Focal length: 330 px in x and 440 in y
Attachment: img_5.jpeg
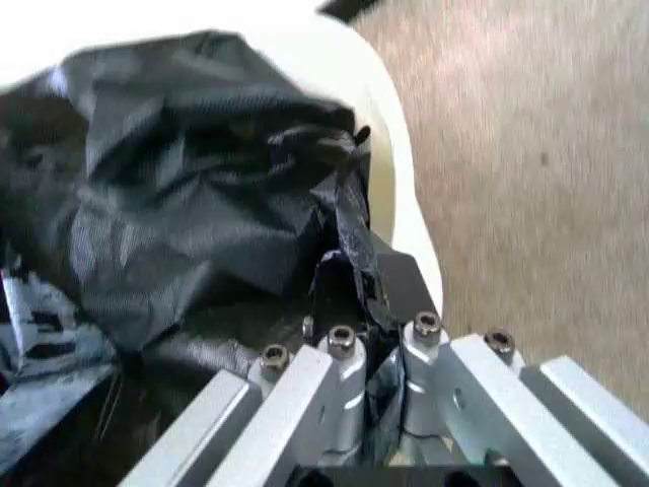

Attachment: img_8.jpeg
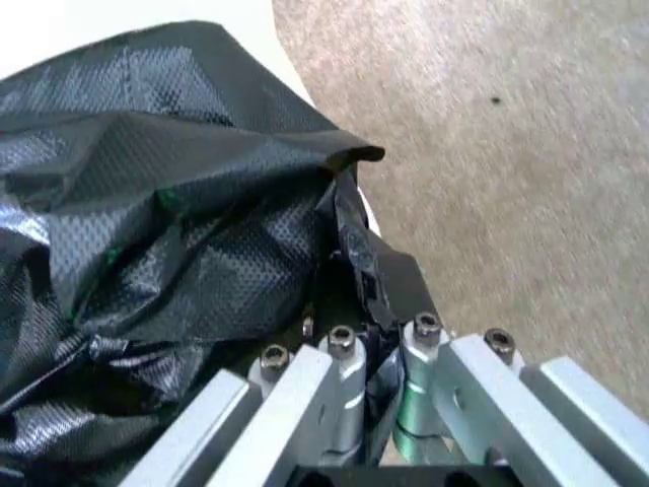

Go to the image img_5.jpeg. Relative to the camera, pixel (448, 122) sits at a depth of 44.5 cm.
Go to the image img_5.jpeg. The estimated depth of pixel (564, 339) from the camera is 33.9 cm.
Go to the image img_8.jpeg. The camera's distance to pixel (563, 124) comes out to 29.1 cm.
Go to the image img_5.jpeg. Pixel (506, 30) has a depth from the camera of 43.7 cm.
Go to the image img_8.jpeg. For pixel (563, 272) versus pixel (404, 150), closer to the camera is pixel (563, 272).
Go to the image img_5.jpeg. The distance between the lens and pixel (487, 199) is 40.2 cm.
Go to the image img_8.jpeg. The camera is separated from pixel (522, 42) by 31.9 cm.
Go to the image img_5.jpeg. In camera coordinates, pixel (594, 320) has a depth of 33.0 cm.
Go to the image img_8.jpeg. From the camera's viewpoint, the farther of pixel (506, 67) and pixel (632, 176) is pixel (506, 67).
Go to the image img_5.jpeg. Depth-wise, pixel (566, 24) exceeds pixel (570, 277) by 5.3 cm.
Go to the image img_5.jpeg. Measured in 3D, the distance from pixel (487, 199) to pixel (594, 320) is 14.3 cm.
